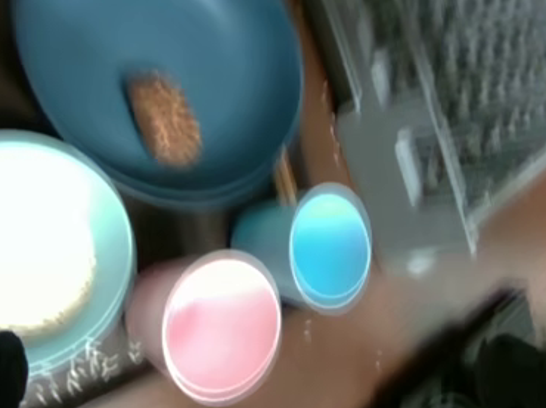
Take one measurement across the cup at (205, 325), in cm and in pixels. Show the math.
Physical span: about 7.9 cm
Edges: (190, 262), (224, 404)
Span in pixels = sqrt((224 - 190)^2 + (404 - 262)^2) = 146 px
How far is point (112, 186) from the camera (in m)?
0.270
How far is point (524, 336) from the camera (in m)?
0.605
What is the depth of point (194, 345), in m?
0.279
